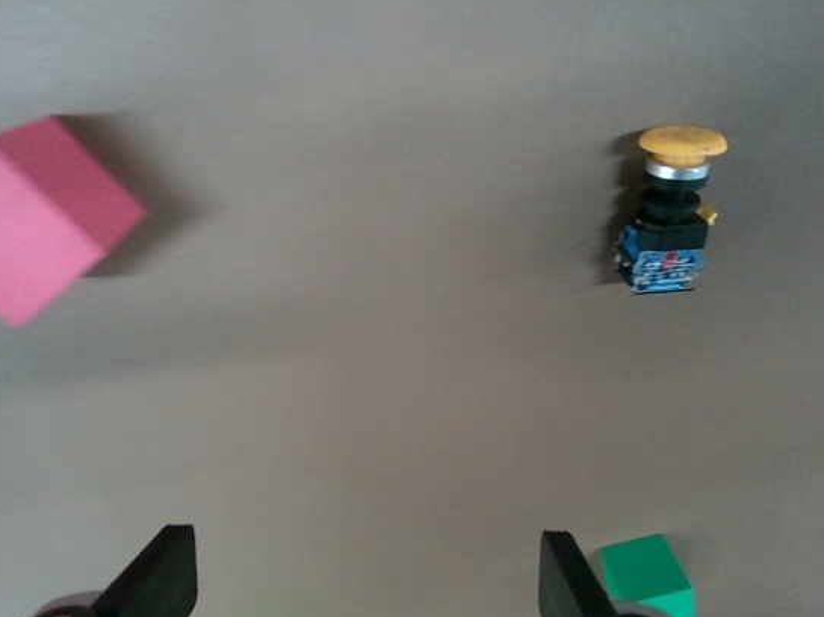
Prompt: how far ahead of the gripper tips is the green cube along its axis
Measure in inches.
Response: around 10.0 in

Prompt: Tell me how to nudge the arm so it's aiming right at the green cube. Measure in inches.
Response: 7.2 in right, then 5.0 in down

